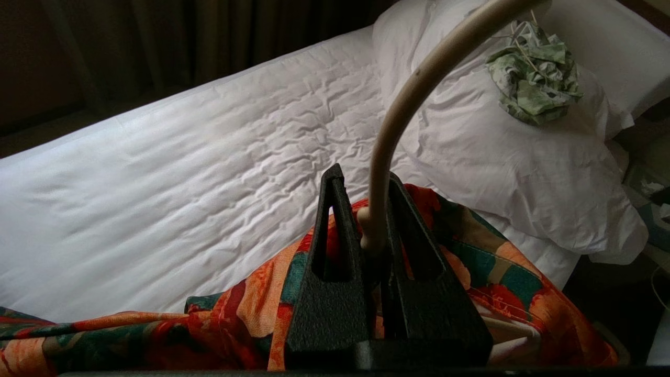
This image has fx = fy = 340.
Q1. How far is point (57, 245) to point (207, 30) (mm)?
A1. 1252 mm.

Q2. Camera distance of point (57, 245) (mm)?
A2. 707 mm.

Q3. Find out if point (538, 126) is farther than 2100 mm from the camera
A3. No.

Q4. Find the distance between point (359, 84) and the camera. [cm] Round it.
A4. 123 cm.

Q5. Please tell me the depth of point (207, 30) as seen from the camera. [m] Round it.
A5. 1.60 m.

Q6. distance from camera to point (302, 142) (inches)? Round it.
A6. 40 in.

